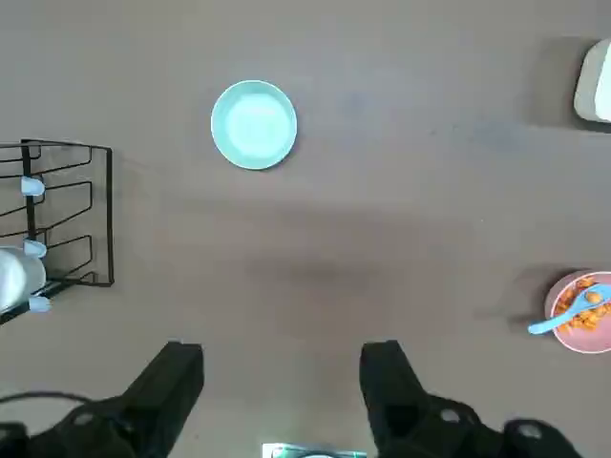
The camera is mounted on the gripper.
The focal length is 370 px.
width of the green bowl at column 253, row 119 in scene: 12.1 centimeters
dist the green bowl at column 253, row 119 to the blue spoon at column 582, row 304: 58.2 centimeters
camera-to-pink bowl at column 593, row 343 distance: 58.1 centimeters
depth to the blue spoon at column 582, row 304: 57.2 centimeters
